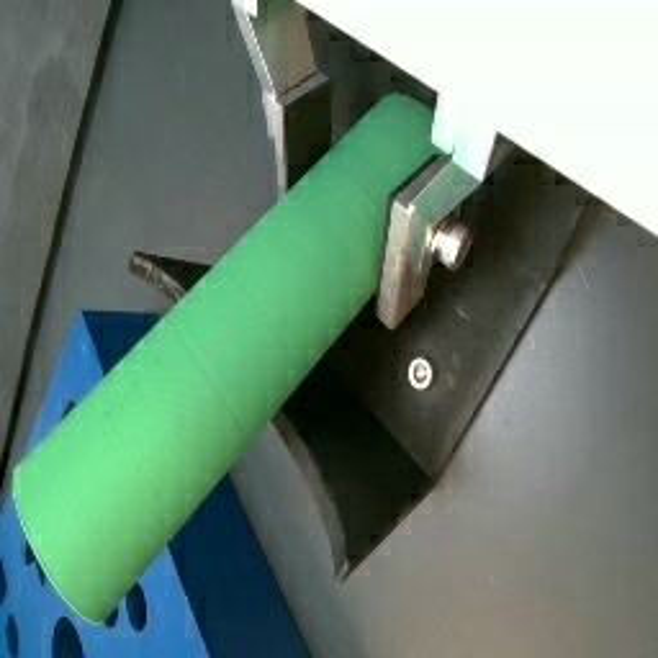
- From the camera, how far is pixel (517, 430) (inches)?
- around 5.9 in
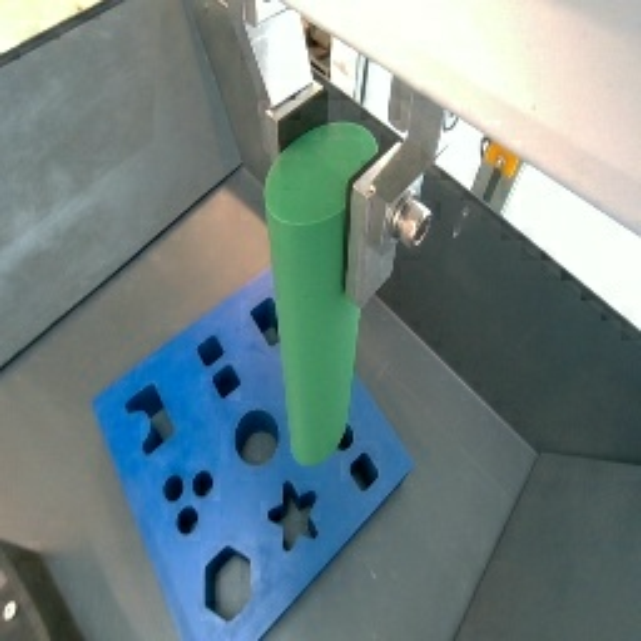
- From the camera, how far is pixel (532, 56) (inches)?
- around 2.4 in
